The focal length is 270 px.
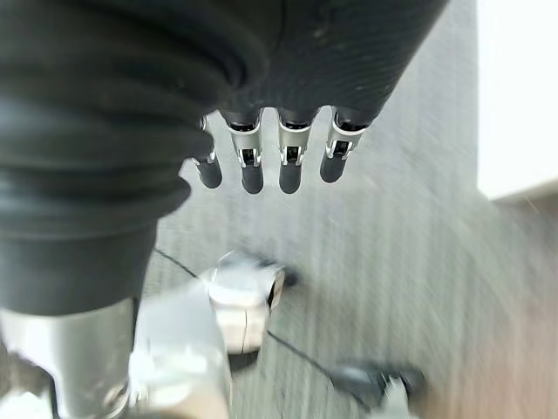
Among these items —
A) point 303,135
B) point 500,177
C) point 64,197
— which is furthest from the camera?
point 500,177

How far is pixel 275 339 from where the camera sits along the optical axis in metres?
0.629

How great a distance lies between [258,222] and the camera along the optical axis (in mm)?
650

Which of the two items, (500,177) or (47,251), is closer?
(47,251)

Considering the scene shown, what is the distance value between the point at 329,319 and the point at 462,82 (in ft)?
2.008

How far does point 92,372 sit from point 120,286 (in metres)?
0.040

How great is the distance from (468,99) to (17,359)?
2.714 feet

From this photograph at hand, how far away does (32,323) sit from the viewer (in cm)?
6.2

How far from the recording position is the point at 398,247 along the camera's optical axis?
0.612 m

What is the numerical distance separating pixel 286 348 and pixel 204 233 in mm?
326

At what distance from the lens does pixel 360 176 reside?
62.6 cm

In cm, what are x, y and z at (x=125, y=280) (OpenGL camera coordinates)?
(-3.4, -1.4, -6.7)

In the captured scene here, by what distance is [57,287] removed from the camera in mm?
58

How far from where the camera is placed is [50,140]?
0.142 feet

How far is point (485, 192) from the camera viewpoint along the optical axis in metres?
0.606

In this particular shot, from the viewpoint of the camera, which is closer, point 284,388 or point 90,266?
point 90,266

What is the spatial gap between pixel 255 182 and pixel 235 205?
0.475 meters

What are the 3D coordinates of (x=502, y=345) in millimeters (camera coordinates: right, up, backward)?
(511, -262, -586)

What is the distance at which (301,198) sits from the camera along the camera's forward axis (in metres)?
0.642

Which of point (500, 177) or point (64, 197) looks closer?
point (64, 197)

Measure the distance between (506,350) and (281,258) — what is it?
52.1 cm

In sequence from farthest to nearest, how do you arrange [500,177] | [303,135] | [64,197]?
[500,177] > [303,135] > [64,197]

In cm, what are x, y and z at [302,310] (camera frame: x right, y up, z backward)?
(8.5, -19.8, -62.7)
